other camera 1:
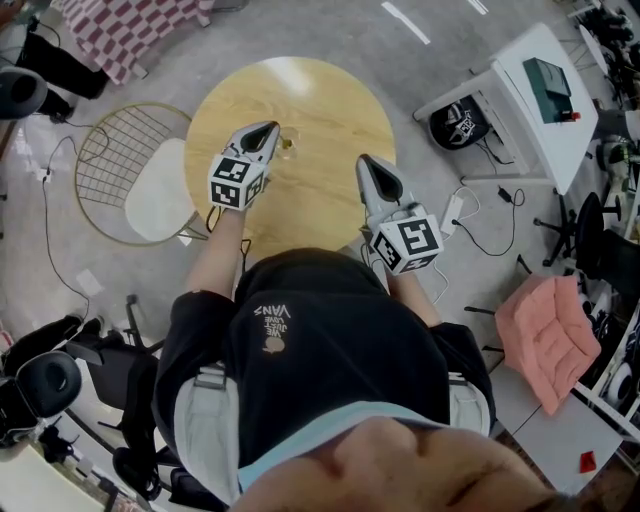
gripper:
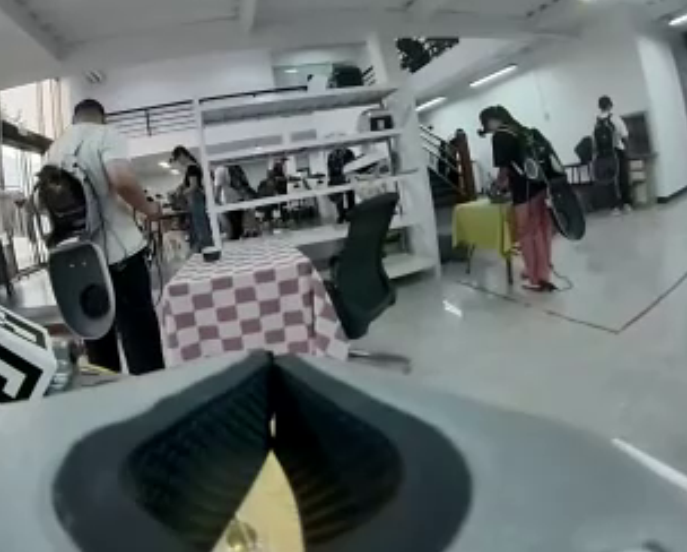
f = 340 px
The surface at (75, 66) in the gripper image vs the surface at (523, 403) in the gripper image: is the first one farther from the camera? yes
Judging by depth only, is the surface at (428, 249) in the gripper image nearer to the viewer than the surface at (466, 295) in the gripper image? no
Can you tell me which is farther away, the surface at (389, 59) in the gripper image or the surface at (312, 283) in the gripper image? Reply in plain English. The surface at (389, 59) in the gripper image is the more distant one.
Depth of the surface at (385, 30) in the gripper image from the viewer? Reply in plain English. The surface at (385, 30) in the gripper image sits about 10.7 ft away.
